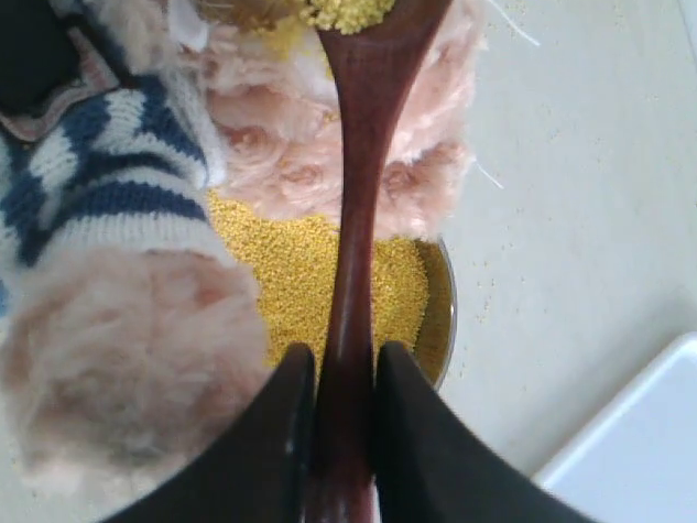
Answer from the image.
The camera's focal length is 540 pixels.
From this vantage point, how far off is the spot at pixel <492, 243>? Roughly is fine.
34 cm
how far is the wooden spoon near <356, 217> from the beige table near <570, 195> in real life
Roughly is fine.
30 cm
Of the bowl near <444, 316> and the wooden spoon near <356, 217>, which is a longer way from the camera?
The bowl
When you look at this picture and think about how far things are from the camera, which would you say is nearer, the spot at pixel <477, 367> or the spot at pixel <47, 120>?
The spot at pixel <47, 120>
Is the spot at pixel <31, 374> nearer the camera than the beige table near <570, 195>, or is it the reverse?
The spot at pixel <31, 374>
